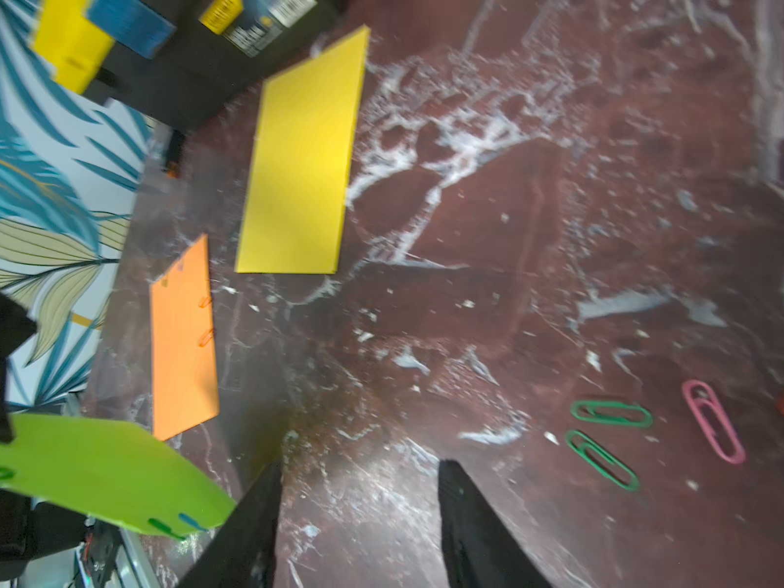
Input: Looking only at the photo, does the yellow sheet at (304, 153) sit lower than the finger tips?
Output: No.
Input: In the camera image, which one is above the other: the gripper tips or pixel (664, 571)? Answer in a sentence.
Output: In the camera image, the gripper tips are above pixel (664, 571).
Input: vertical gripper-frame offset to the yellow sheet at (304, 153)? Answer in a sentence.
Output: That's 5.5 centimeters up, gripper frame.
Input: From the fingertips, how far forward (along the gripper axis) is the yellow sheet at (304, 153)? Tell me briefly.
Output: 28.3 centimeters more.
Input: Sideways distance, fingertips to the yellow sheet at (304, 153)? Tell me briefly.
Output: 5.5 centimeters to the left.
